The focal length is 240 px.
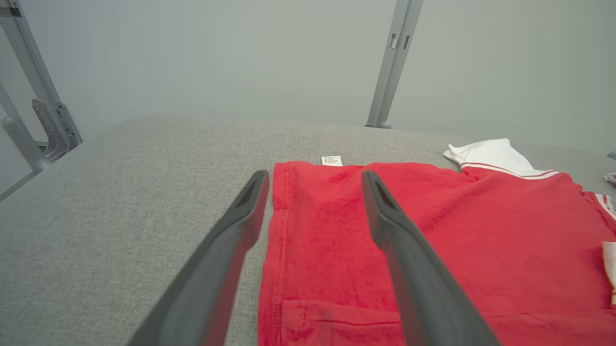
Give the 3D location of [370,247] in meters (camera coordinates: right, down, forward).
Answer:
(0.055, 0.072, 0.208)

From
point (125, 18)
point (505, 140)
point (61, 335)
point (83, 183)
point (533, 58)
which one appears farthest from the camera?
point (533, 58)

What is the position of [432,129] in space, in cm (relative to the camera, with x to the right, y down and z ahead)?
(41.9, -12.2, 78.8)

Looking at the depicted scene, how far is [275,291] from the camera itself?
17.5cm

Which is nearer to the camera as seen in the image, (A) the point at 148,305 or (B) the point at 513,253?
(A) the point at 148,305

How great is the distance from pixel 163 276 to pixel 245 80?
601 millimetres

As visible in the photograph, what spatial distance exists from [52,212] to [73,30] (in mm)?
649

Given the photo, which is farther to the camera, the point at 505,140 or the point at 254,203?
the point at 505,140

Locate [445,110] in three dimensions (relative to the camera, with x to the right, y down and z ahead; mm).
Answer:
(439, -179, 749)

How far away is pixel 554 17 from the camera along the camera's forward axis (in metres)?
0.59

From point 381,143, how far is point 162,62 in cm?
63.3

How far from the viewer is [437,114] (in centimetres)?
75.7

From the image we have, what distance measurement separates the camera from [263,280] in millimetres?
182

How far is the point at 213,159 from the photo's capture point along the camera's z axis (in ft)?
0.99

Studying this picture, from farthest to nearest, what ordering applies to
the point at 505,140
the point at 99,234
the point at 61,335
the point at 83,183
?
the point at 505,140 → the point at 83,183 → the point at 99,234 → the point at 61,335

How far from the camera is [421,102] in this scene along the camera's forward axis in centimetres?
73.4

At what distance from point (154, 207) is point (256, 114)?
54.4cm

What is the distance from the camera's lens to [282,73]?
0.67 meters

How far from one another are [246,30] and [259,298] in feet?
2.08

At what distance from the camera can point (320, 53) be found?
63.9 centimetres

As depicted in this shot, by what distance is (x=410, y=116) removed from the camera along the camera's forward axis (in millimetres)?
763

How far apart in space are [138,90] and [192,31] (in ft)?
0.82

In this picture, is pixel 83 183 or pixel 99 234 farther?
pixel 83 183
